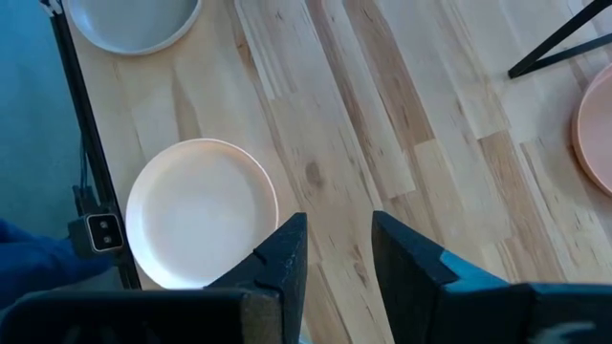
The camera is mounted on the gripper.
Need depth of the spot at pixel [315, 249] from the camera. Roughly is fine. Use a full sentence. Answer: Relative to the camera, the spot at pixel [315, 249] sits at a depth of 37 centimetres.
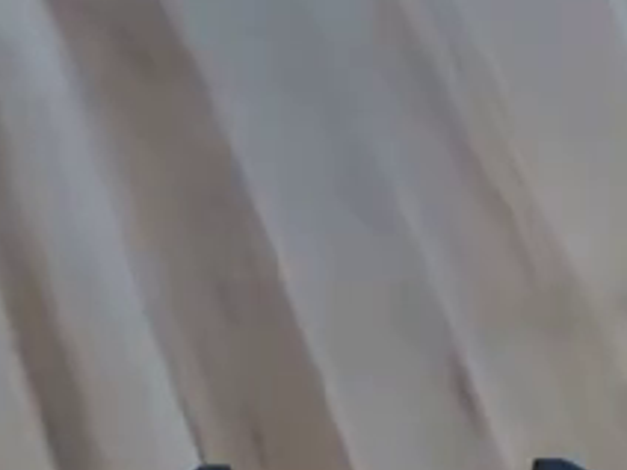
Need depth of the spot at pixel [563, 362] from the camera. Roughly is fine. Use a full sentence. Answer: Relative to the camera, the spot at pixel [563, 362] sits at a depth of 30 centimetres.
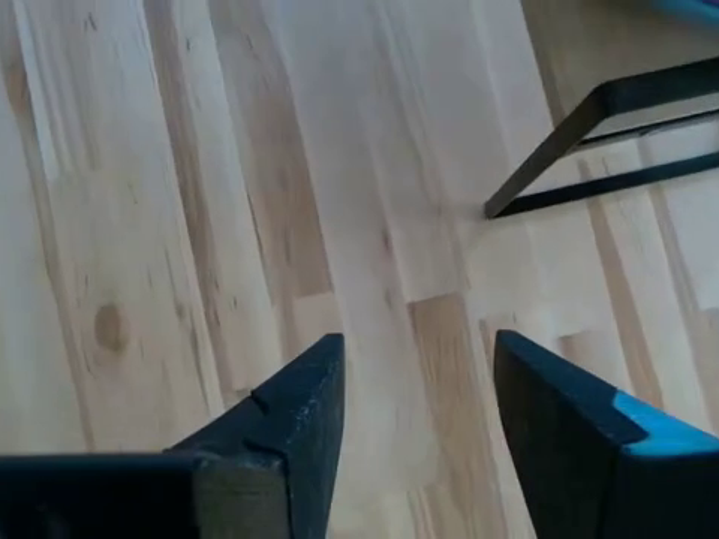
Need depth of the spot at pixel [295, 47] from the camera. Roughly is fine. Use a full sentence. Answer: Relative to the camera, the spot at pixel [295, 47] sits at a depth of 34 centimetres.
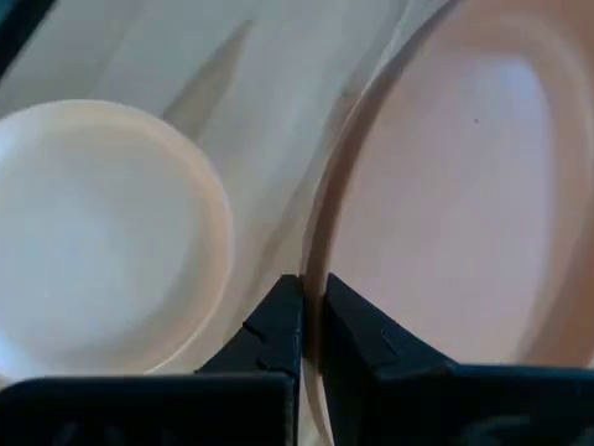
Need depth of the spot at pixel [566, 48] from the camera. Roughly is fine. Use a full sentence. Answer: Relative to the camera, the spot at pixel [566, 48] sits at a depth of 16 centimetres.
